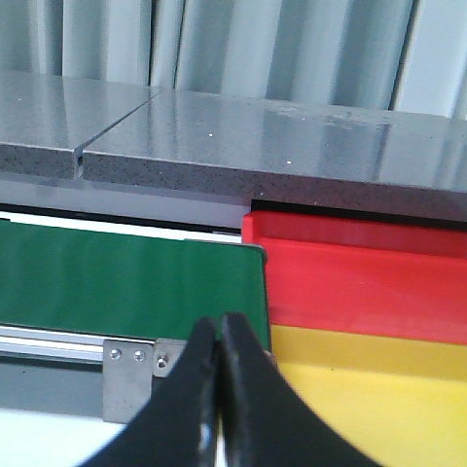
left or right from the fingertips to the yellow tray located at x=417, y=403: right
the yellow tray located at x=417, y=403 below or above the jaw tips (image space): below
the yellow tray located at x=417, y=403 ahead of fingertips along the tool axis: 8.0 inches
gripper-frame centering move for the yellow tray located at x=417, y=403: right 5.9 inches; down 7.5 inches
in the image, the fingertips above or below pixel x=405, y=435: above
